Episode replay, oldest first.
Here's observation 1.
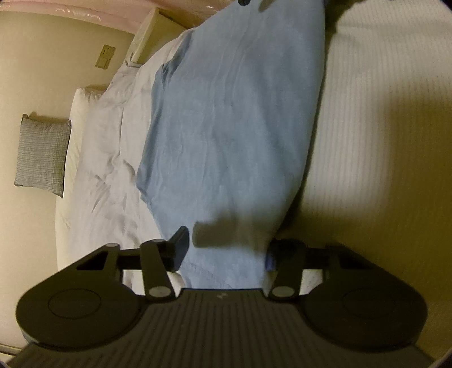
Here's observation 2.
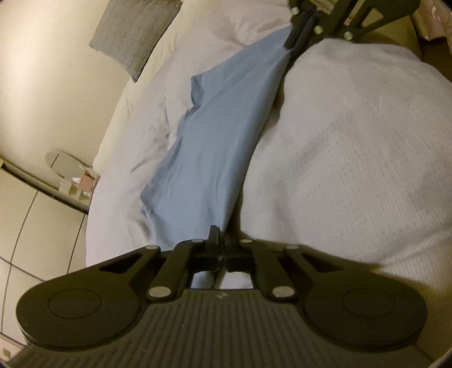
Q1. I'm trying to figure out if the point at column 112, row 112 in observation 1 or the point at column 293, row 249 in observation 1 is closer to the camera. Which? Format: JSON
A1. {"value": "point at column 293, row 249 in observation 1"}

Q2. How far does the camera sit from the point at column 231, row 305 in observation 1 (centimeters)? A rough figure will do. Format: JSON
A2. {"value_cm": 5}

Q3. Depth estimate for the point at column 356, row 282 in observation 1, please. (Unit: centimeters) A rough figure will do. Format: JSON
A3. {"value_cm": 5}

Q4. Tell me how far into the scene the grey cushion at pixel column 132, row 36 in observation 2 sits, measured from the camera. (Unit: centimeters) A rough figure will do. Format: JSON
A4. {"value_cm": 66}

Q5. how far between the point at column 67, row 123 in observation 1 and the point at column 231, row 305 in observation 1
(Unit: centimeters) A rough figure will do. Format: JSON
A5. {"value_cm": 127}

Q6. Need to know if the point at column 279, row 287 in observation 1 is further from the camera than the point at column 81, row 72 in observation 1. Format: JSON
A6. {"value": false}

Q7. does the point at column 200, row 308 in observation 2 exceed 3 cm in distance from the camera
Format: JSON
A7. {"value": true}

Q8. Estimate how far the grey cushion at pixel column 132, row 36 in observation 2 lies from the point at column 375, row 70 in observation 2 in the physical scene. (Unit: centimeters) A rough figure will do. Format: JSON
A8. {"value_cm": 93}

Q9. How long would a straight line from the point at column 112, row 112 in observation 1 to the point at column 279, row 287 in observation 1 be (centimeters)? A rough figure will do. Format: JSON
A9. {"value_cm": 67}

